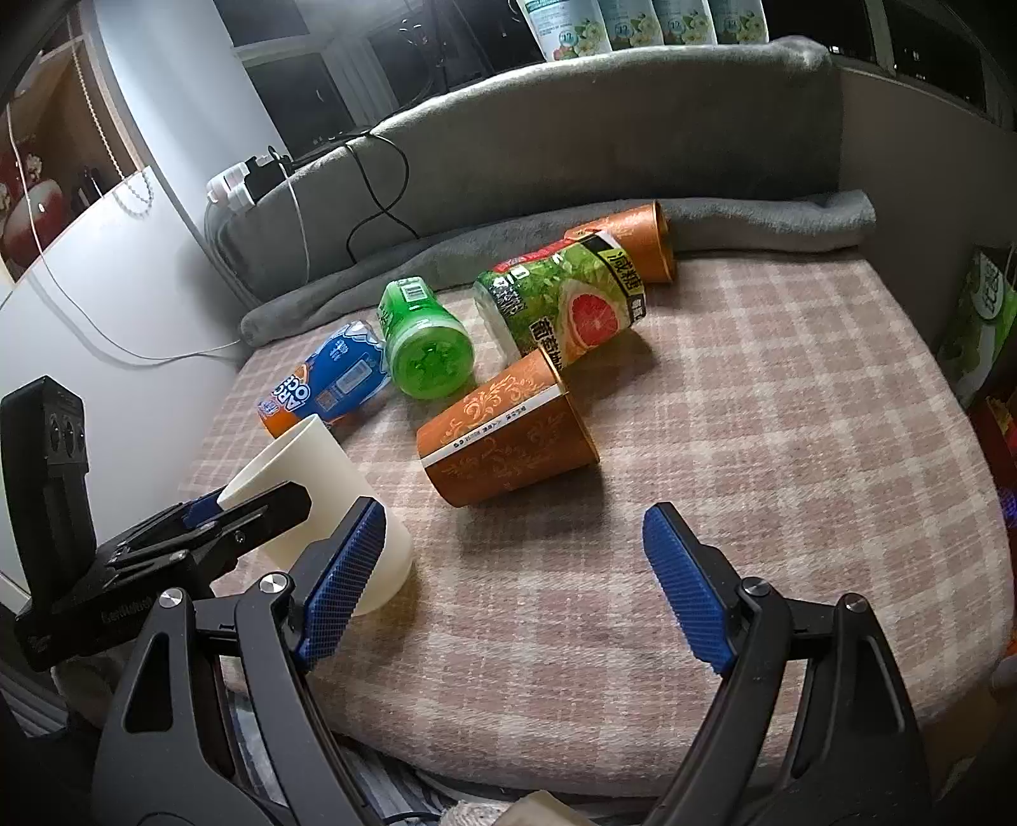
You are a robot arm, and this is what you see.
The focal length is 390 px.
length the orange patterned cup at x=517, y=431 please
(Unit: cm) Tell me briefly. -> 8.1 cm, roughly.
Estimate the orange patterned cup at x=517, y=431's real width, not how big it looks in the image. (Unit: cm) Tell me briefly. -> Around 5.6 cm, I'd say.
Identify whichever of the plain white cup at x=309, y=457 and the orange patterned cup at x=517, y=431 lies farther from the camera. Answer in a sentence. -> The orange patterned cup sits farther back.
